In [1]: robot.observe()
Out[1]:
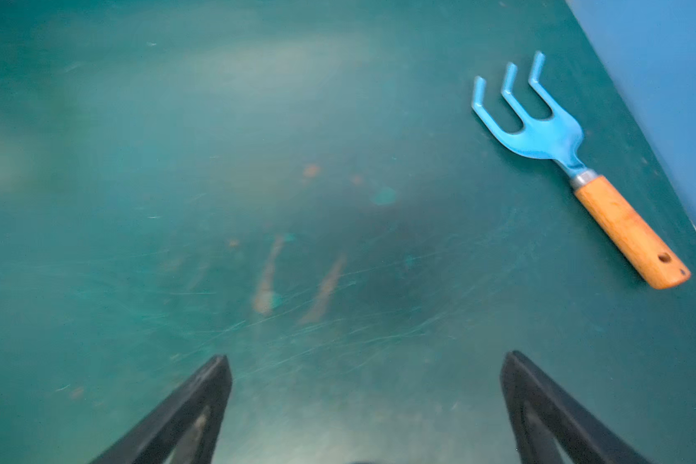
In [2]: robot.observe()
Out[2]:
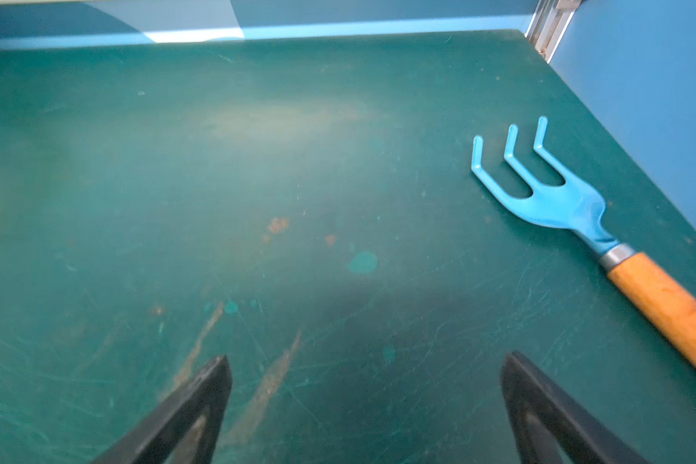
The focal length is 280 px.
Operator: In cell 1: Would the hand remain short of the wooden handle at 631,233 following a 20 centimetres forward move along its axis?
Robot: nope
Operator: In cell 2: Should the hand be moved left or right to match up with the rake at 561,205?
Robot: right
